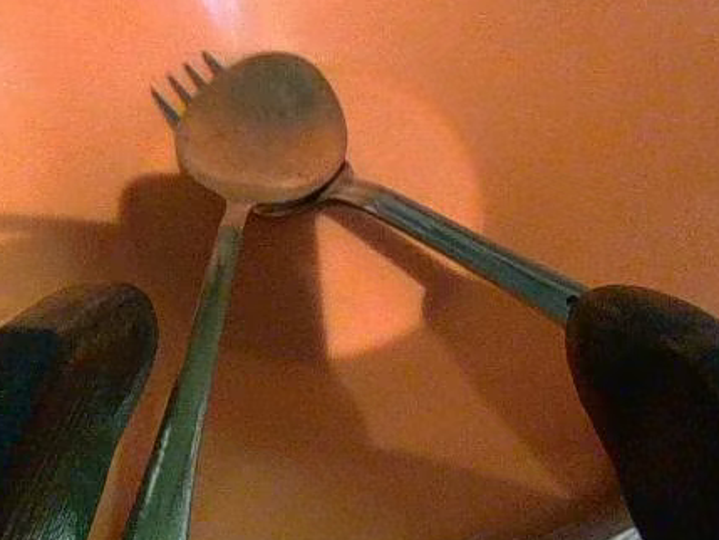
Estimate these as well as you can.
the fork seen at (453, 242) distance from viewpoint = 0.145 m.
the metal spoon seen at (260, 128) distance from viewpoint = 0.172 m.
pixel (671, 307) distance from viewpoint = 0.091 m.
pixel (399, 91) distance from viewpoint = 0.189 m.
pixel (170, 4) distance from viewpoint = 0.174 m.
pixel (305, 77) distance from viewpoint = 0.184 m.
